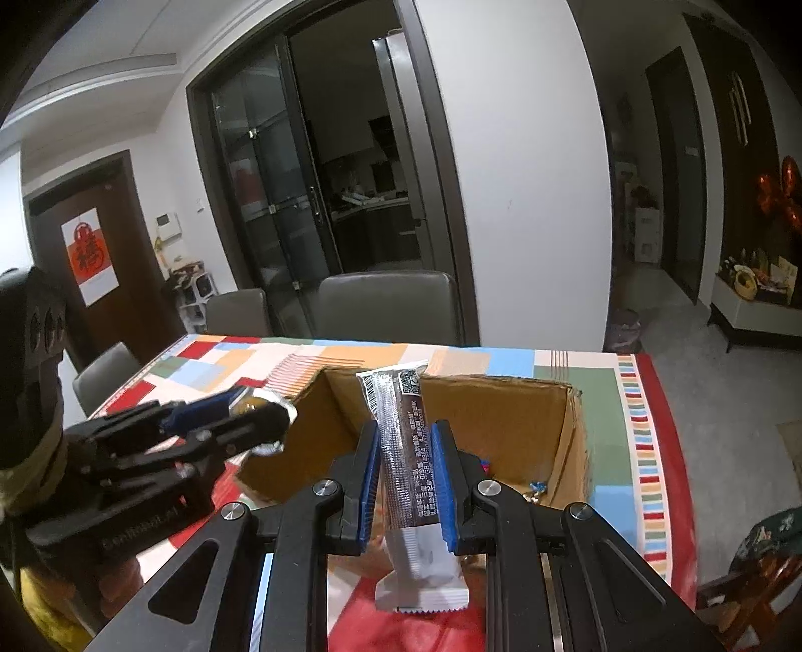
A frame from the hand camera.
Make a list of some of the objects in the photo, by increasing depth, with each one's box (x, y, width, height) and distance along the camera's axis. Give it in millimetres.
cardboard box: [237, 368, 352, 140]; 248 mm
dark gray chair: [317, 270, 145, 75]; 645 mm
dark gray chair: [206, 288, 66, 50]; 868 mm
trash bin: [604, 308, 38, 46]; 1304 mm
white wall intercom: [156, 213, 26, 29]; 1735 mm

